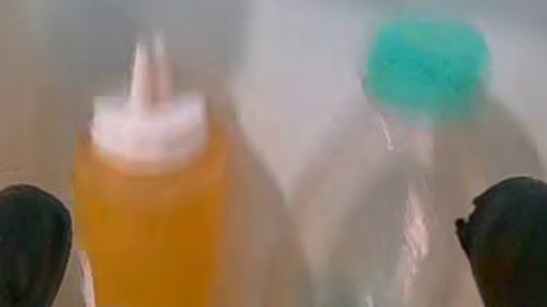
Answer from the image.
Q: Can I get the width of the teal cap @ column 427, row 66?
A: 2.7 centimetres.
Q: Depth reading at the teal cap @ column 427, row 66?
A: 14.8 centimetres.
